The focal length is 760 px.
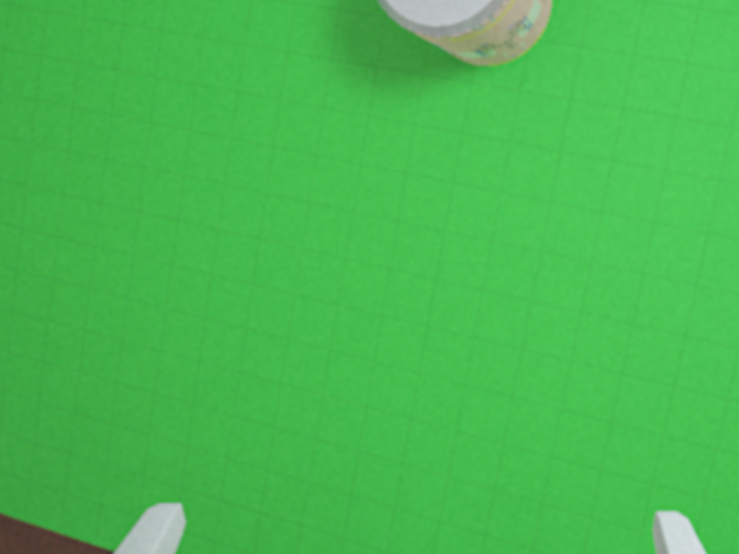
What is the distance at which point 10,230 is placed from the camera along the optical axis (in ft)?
1.917

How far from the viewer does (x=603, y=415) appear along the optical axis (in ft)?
1.460

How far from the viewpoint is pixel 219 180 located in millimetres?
518

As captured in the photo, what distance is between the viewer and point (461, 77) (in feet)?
1.472

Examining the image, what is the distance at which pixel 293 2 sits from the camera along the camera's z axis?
48.2 cm

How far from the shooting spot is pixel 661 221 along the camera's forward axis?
1.369 ft

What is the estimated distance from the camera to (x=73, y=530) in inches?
23.59

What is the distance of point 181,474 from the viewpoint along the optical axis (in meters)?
0.559
